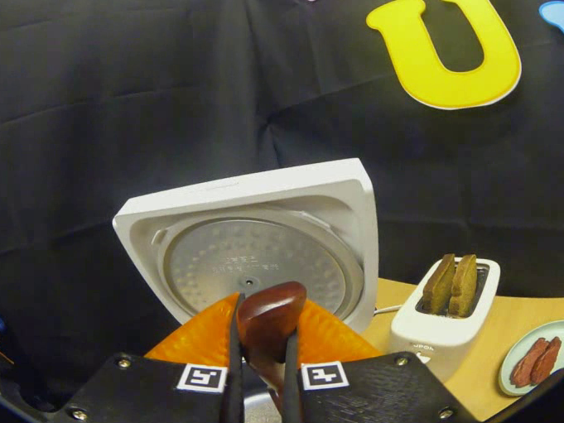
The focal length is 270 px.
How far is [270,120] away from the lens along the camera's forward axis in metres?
0.82

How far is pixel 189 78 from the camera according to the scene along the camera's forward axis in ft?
2.33

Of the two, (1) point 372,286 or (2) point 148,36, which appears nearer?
(1) point 372,286

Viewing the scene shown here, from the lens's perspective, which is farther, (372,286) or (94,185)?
(94,185)

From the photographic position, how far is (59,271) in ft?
2.11

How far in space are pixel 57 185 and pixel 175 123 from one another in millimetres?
452

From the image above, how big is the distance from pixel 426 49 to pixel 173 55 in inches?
29.03

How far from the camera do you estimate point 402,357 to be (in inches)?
2.95

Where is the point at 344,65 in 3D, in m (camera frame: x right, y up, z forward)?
(0.158, 0.384, 0.527)

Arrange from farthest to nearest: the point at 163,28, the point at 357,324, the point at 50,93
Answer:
1. the point at 163,28
2. the point at 50,93
3. the point at 357,324

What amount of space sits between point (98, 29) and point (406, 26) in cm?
93.9

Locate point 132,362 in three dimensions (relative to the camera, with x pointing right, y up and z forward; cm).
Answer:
(-4.8, -6.1, 6.6)

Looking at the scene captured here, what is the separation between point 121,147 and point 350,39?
2.452 feet

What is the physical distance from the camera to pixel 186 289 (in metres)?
0.24

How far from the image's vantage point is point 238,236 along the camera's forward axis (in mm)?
203

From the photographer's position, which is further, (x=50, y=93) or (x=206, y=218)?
(x=50, y=93)

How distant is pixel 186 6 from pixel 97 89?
48.7 cm

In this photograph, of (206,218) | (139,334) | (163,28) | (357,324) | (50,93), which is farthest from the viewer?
(139,334)

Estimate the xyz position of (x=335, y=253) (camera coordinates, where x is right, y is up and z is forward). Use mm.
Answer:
(41, -37, 198)

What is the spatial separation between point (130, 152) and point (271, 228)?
27.75 inches

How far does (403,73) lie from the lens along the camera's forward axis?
1.410ft

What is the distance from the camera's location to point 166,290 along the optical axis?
0.780ft

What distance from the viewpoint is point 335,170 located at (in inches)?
6.96
